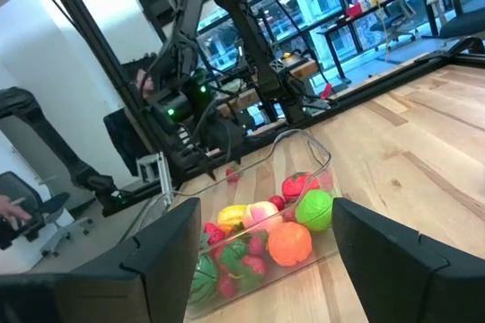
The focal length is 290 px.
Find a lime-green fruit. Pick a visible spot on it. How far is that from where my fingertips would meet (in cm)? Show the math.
Where the fingertips would meet: pixel (274, 210), depth: about 10.9 cm
Lime-green fruit: pixel (314, 206), depth: about 30.8 cm
Ahead = object depth - fingertip depth = 30.8 - 10.9 = 19.9 cm
Right of the fingertips: about 6.2 cm
Down from the fingertips: about 3.0 cm
Total distance = sqrt(ahead^2 + right^2 + down^2) = sqrt(19.9^2 + 6.2^2 + 3.0^2) = 21.1 cm
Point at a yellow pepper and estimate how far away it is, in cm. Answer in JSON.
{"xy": [231, 215], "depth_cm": 37.4}
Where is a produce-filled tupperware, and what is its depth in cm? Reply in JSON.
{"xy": [262, 241], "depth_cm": 30.9}
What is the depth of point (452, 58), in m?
0.657
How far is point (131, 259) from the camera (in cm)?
6.1
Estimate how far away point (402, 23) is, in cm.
344.0
